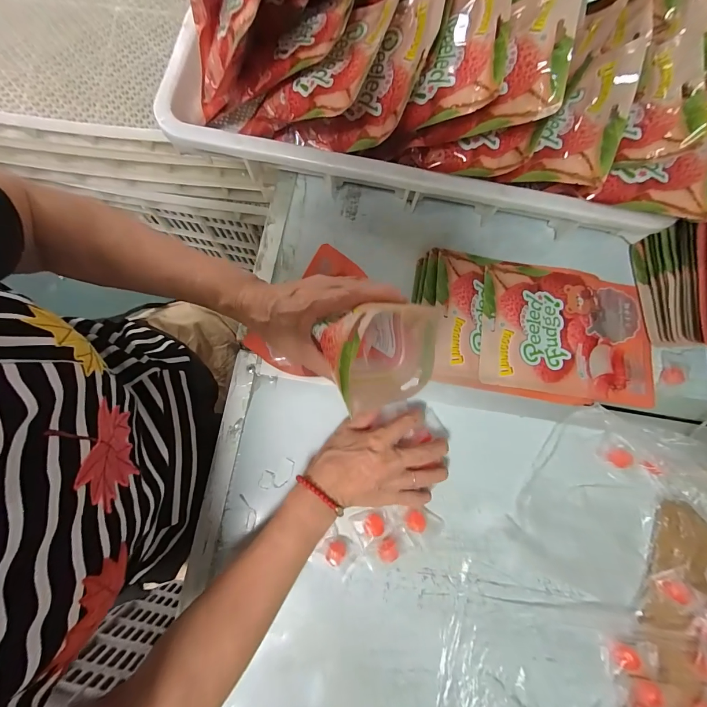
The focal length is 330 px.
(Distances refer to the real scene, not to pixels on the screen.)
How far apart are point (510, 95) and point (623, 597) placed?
52.5 centimetres

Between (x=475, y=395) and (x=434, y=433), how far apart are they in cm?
6.9

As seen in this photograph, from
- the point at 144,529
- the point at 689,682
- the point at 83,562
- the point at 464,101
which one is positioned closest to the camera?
the point at 83,562

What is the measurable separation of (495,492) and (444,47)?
46.7cm

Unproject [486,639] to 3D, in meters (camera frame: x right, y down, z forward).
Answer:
(0.142, 0.303, 0.353)

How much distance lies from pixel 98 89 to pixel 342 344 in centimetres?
69.5

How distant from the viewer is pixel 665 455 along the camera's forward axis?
0.33m

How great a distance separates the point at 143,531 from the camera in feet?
0.89

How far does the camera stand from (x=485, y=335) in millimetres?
404

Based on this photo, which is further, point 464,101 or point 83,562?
point 464,101

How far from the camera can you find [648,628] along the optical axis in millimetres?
349

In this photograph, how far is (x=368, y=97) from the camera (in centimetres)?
34.3

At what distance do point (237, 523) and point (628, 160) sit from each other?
0.56 m

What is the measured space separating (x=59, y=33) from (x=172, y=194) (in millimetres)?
294

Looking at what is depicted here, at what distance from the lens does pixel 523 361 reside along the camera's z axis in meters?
0.40

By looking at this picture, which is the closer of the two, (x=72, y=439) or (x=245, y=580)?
(x=72, y=439)

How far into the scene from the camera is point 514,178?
361 mm

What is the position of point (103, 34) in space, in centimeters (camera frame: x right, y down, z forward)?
(-43.5, -55.5, 57.7)

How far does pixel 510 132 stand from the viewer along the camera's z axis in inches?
13.40

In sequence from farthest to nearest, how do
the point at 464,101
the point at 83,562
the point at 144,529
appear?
the point at 464,101
the point at 144,529
the point at 83,562

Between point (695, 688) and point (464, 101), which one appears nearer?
point (464, 101)

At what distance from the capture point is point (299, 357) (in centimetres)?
29.7

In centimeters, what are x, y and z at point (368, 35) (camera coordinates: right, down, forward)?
(1.5, -31.7, 33.1)
